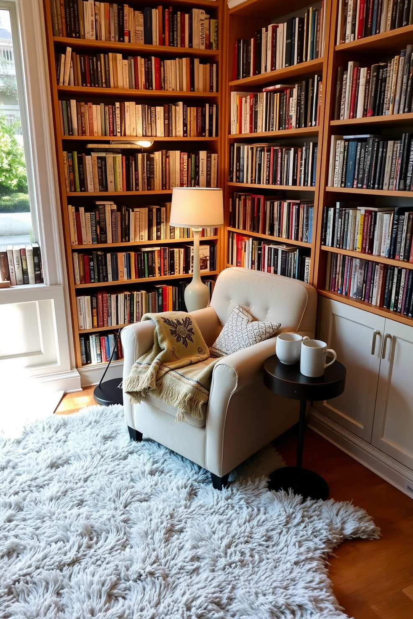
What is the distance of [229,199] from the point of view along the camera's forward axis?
3.42 meters

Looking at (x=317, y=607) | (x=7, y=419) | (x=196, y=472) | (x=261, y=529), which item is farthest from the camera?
(x=7, y=419)

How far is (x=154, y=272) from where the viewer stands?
3.37m

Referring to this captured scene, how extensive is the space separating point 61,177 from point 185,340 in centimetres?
128

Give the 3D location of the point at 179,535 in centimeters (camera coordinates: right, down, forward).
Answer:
(-11, 92, 197)

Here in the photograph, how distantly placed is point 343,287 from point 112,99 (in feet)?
6.46

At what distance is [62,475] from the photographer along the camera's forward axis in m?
2.32

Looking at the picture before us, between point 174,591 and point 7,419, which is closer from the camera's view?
point 174,591

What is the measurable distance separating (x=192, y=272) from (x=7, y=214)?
50.4 inches

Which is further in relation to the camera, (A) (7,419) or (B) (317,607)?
(A) (7,419)

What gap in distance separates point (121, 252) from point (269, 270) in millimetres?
991

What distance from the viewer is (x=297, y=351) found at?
2158 millimetres

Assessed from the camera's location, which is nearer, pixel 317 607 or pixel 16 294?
pixel 317 607

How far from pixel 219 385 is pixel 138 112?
1.92 meters

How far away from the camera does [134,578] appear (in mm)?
1773

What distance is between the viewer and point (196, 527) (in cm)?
200

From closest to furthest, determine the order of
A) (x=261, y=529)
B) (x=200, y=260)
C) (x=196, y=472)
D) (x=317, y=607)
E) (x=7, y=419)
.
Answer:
1. (x=317, y=607)
2. (x=261, y=529)
3. (x=196, y=472)
4. (x=7, y=419)
5. (x=200, y=260)

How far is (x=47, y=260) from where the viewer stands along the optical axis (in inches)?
118

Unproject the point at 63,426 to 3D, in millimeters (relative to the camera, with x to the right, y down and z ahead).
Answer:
(-810, 665, 2744)

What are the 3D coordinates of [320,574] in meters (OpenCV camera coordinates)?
(0.42, 0.98, 1.79)

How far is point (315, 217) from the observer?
103 inches

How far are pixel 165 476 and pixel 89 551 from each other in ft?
1.75

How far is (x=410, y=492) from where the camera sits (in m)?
2.24
